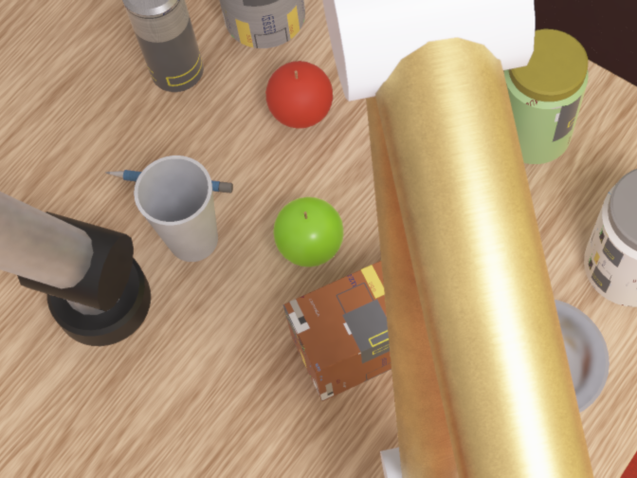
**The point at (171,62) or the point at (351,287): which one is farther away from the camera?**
the point at (171,62)

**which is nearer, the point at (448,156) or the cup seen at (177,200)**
the point at (448,156)

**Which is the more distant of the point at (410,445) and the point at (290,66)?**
the point at (290,66)

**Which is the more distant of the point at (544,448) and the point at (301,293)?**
the point at (301,293)

